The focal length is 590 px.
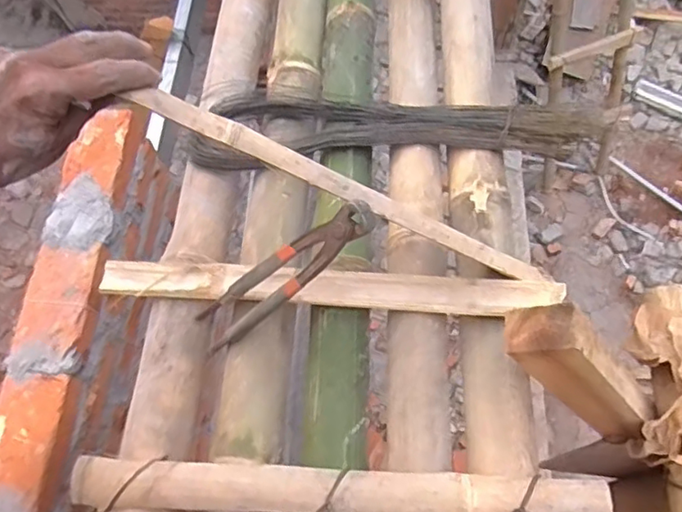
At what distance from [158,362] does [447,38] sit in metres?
0.50

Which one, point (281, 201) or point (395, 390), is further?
point (281, 201)

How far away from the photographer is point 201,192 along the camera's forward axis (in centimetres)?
64.3

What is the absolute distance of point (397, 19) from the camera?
0.73 meters

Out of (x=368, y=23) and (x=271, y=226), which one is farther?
(x=368, y=23)

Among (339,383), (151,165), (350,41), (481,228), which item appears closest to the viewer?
(339,383)

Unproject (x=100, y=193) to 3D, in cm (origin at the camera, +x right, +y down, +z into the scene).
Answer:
(-32.2, -8.3, 79.3)

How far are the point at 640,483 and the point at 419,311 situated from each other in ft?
1.56

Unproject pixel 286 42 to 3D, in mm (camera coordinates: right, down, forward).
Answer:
(-67, -261, 722)

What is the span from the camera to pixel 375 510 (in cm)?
48.2

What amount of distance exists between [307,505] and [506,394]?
0.19 meters

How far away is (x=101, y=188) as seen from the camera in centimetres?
79.6

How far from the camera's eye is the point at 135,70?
0.42 meters

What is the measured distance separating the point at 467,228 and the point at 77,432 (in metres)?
0.52

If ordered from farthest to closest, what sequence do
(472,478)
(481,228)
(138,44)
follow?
(481,228)
(472,478)
(138,44)

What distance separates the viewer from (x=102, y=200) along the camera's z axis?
0.79 meters

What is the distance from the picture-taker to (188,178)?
0.65 metres

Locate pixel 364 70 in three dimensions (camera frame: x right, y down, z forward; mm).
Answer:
(28, -218, 698)

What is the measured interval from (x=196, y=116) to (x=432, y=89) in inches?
12.77

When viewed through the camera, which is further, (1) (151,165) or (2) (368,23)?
(1) (151,165)

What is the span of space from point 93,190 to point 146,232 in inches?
4.92

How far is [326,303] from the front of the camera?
55.9 cm

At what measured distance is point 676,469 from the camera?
560 mm
